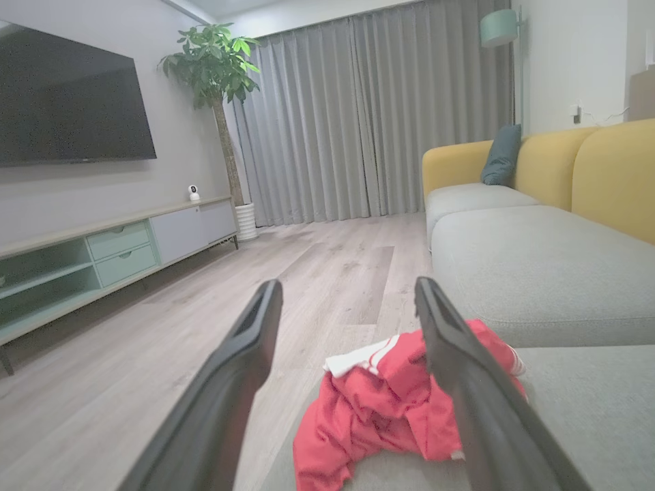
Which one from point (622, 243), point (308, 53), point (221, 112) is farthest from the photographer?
point (308, 53)

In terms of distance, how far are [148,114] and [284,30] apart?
72.41 inches

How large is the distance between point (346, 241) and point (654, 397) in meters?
2.600

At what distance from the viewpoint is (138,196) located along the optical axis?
260.6 cm

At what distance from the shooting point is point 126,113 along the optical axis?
2.441 metres

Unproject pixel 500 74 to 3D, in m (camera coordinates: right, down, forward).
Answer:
(1.727, -1.713, 3.268)

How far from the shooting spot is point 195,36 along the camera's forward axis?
2986mm

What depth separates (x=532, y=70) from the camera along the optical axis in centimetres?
269.9

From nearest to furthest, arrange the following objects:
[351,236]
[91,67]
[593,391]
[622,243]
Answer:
[593,391] → [622,243] → [91,67] → [351,236]

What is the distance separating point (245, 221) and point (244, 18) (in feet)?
7.417

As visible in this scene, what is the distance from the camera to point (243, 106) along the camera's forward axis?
4.015 m

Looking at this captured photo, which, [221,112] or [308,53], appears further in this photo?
[308,53]

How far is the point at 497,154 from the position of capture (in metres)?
2.302

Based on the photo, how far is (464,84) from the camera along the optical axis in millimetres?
3379

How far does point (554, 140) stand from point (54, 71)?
2788 mm

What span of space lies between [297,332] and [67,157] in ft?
5.775

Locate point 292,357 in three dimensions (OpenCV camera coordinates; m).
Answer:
(-0.129, 0.416, 1.226)

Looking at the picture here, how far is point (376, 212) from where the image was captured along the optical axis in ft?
12.903

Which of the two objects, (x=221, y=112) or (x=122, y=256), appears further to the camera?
(x=221, y=112)

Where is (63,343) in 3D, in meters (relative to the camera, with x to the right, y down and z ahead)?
(-1.309, 0.485, 1.657)

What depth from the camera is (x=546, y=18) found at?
234.0cm

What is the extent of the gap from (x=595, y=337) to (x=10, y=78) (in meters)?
2.623

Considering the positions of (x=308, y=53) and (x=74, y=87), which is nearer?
(x=74, y=87)
